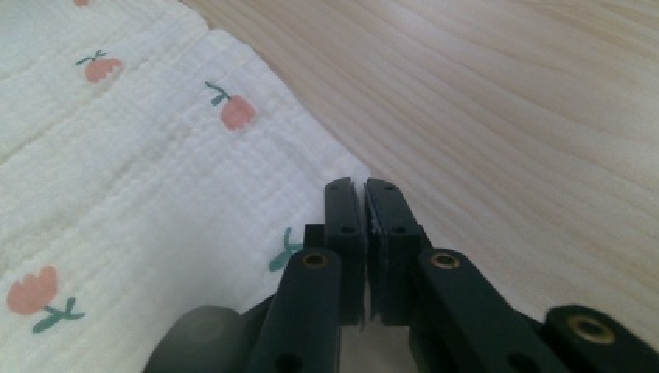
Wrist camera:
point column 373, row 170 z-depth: 12.4 centimeters.
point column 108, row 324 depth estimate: 10.8 centimeters.
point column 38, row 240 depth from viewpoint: 12.5 centimeters.
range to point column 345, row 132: 13.3 centimeters.
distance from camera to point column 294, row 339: 5.0 centimeters.
